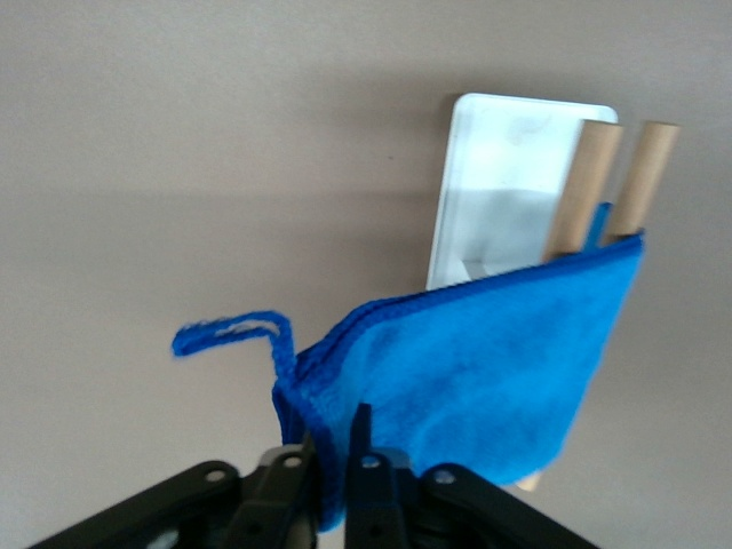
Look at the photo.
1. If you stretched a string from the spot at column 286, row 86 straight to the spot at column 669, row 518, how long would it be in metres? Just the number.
0.553
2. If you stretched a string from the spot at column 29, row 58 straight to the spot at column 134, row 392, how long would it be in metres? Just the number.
0.269
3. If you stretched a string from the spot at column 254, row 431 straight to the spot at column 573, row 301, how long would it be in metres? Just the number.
0.321
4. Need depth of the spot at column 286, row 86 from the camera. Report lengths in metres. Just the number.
0.292
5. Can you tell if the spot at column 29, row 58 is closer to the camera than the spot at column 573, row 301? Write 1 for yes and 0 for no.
0
